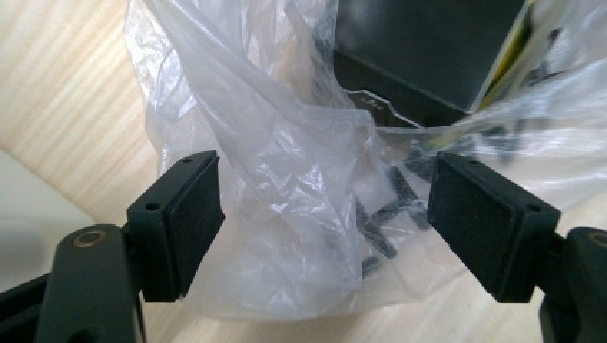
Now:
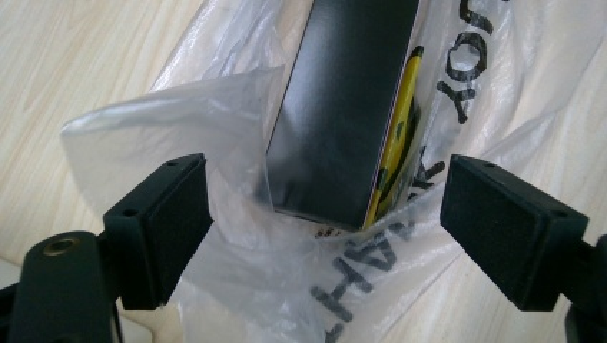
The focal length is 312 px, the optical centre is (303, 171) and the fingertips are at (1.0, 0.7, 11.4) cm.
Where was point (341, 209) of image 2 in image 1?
[443, 78]
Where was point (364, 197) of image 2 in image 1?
[481, 71]
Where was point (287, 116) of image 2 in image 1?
out of view
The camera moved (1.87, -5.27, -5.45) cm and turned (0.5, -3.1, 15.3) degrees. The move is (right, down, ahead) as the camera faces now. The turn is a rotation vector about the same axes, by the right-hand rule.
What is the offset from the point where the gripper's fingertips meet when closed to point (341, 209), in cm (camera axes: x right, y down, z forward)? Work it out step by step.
Match in image 1: (443, 78)
Lens distortion: small
With the camera's turn undone = (443, 78) rotated by (-0.5, 3.1, -15.3) degrees = (433, 42)
Parallax in y = 42 - 209 = -167 px
Pixels from centre = 42 - 171 = -129 px
Depth = (focal length × move down - pixels from centre × move ahead) / parallax = (312 × (-5.27) - (-129) × (-5.45)) / (-167) = (-1644.24 - 703.05) / (-167) = -2347.29 / (-167) = 14.1 cm
Right of the camera = (x - centre x) × depth / focal length = (341 - 303) × 14.1 / 312 = 1.7 cm
Down from the camera = (y - centre y) × depth / focal length = (209 - 171) × 14.1 / 312 = 1.7 cm
From the fingertips = (right, down, depth) - fingertips = (1.7, 1.7, 14.1) - (1.0, 0.7, 11.4) = (0.7, 1.0, 2.7) cm
Between the fingers? no
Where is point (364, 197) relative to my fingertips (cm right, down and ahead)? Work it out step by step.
Match in image 1: (481, 71)
Lens distortion: small
With the camera's turn undone = (481, 71) rotated by (-0.5, 3.1, -15.3) degrees = (469, 24)
Parallax in y = 24 - 197 = -173 px
Pixels from centre = 24 - 171 = -147 px
Depth = (focal length × move down - pixels from centre × move ahead) / parallax = (312 × (-5.27) - (-147) × (-5.45)) / (-173) = (-1644.24 - 801.15) / (-173) = -2445.39 / (-173) = 14.1 cm
Right of the camera = (x - centre x) × depth / focal length = (364 - 303) × 14.1 / 312 = 2.8 cm
Down from the camera = (y - centre y) × depth / focal length = (197 - 171) × 14.1 / 312 = 1.2 cm
From the fingertips = (right, down, depth) - fingertips = (2.8, 1.2, 14.1) - (1.0, 0.7, 11.4) = (1.8, 0.5, 2.7) cm
Between the fingers? no
